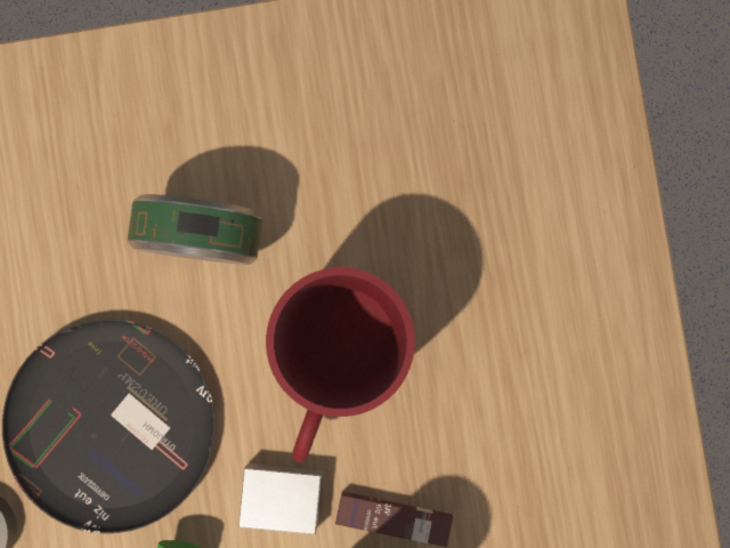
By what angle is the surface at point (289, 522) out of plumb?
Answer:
90°
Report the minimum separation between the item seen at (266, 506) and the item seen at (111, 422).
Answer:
1.0 inches
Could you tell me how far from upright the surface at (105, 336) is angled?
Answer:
73°
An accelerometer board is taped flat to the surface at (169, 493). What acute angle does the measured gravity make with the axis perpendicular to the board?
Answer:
19°
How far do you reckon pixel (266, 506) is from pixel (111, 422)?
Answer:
4.8 inches
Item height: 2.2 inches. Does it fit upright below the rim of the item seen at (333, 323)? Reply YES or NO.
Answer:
YES
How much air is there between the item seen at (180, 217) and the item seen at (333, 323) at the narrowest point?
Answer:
1.4 inches
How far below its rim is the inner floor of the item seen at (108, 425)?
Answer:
0.4 inches
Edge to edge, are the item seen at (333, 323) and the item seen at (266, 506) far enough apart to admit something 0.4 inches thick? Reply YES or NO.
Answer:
YES
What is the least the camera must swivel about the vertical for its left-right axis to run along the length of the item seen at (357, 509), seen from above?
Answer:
12°
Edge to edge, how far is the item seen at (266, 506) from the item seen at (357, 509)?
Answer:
0.5 inches
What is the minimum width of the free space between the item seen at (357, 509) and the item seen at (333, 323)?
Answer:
1.8 inches
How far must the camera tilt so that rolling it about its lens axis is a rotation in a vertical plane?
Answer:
88°
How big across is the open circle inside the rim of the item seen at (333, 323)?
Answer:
3.1 inches
